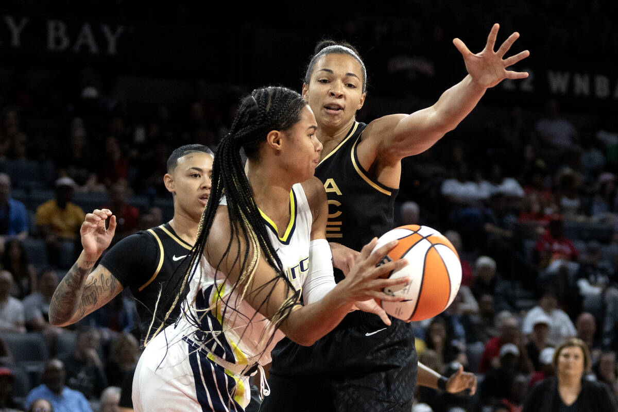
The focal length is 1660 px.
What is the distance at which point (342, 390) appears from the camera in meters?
7.16

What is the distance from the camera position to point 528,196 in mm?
26547

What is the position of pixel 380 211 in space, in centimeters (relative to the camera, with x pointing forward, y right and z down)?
(745, 32, 3)

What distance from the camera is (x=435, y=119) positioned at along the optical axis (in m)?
6.78

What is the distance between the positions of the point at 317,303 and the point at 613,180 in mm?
24815

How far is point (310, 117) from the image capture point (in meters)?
6.27

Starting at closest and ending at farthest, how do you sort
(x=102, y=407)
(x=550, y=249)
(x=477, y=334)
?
(x=102, y=407)
(x=477, y=334)
(x=550, y=249)

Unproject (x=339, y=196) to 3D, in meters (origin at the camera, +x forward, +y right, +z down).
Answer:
(7.42, 0.14, -0.04)

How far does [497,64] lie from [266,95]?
0.97m

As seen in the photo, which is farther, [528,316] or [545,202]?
[545,202]

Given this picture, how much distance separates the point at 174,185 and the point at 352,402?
2.11 meters

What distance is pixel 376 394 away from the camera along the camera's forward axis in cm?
708

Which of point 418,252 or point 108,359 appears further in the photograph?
point 108,359

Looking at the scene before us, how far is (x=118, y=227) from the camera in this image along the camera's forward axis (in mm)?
19594

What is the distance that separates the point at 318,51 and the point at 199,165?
3.02 ft

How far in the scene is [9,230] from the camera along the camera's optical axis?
19.3m

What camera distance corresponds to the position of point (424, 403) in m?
16.5

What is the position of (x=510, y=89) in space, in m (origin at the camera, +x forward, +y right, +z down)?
(31.27, 3.80, -2.20)

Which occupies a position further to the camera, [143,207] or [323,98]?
[143,207]

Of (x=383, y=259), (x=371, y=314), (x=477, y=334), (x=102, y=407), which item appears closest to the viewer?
(x=383, y=259)

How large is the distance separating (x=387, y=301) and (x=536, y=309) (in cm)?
1629

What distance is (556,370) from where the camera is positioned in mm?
14898

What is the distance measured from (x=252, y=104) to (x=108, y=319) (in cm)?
1147
